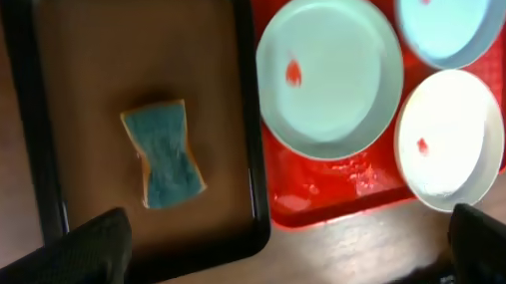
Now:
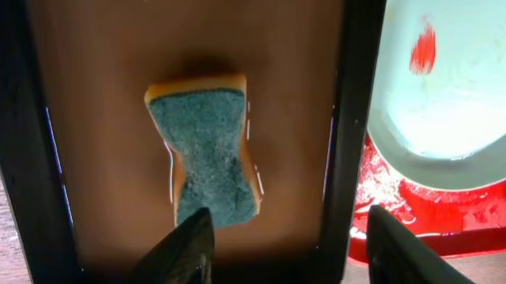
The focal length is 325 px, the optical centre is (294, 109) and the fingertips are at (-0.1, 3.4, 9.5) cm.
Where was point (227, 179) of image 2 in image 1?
[179, 166]
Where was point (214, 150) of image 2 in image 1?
[168, 146]
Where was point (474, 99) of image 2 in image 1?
[334, 97]
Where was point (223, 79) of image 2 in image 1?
[170, 102]
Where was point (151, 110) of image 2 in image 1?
[125, 123]
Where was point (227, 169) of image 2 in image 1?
[178, 159]
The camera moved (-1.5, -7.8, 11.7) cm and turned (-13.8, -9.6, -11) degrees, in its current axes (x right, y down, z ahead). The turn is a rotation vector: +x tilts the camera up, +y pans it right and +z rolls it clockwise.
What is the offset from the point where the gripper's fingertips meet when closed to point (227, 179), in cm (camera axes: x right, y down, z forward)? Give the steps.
Same point in image 1: (179, 166)
Lens distortion: small
Corrected for the turn = (179, 166) rotated by (13.8, 9.6, 11) degrees = (237, 70)
Disparity in y = 70 − 179 = -109 px
Pixels from centre = 70 − 109 = -39 px
Depth = (focal length × move down − pixels from centre × move ahead) ÷ disparity = (325 × (-7.8) − (-39) × 11.7) ÷ (-109) = (-2535 − (-456.3)) ÷ (-109) = -2078.7 ÷ (-109) = 19.1 cm
Right of the camera = (x − centre x) × depth ÷ focal length = (227 − 294) × 19.1 ÷ 325 = -3.9 cm
Down from the camera = (y − centre y) × depth ÷ focal length = (179 − 109) × 19.1 ÷ 325 = 4.1 cm
Offset = (right, down, depth) − fingertips = (-3.9, 4.1, 19.1) − (-0.1, 3.4, 9.5) = (-3.8, 0.7, 9.6) cm
If I closed now, would that point be between the fingertips? no
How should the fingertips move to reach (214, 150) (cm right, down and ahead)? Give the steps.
Same point in image 1: (168, 146)
Lens distortion: small
Corrected for the turn = (168, 146) rotated by (13.8, 9.6, 11) degrees = (229, 49)
Disparity in y = 49 − 150 = -101 px
Pixels from centre = 49 − 109 = -60 px
Depth = (focal length × move down − pixels from centre × move ahead) ÷ disparity = (325 × (-7.8) − (-60) × 11.7) ÷ (-101) = (-2535 − (-702)) ÷ (-101) = -1833 ÷ (-101) = 18.1 cm
Right of the camera = (x − centre x) × depth ÷ focal length = (214 − 294) × 18.1 ÷ 325 = -4.5 cm
Down from the camera = (y − centre y) × depth ÷ focal length = (150 − 109) × 18.1 ÷ 325 = 2.3 cm
Offset = (right, down, depth) − fingertips = (-4.5, 2.3, 18.1) − (-0.1, 3.4, 9.5) = (-4.4, -1.1, 8.6) cm
If I closed now, would that point be between the fingertips? no
